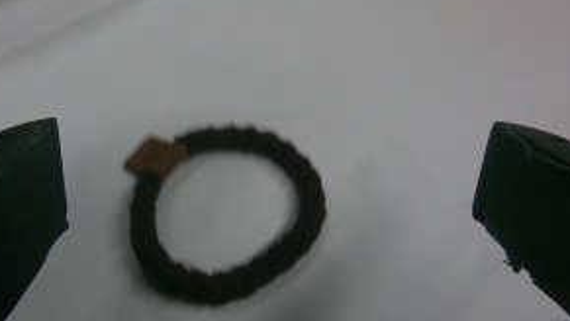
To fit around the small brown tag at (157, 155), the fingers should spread 0.016 metres.
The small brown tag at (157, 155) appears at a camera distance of 0.148 metres.
